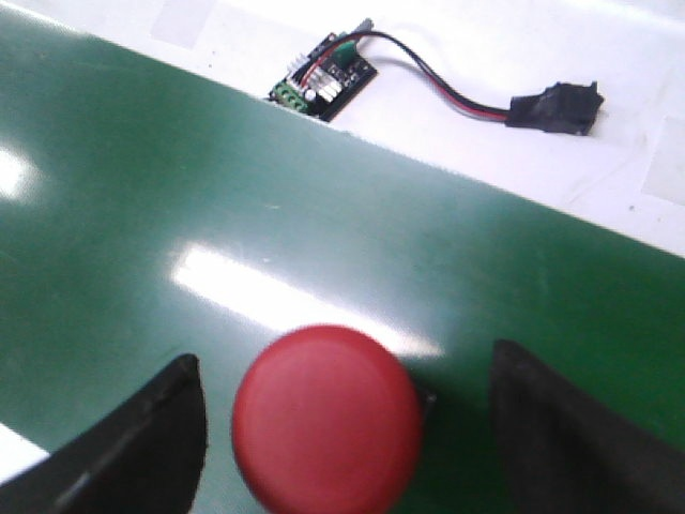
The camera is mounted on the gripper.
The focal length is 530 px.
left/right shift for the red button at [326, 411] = Left: 0.5 cm.
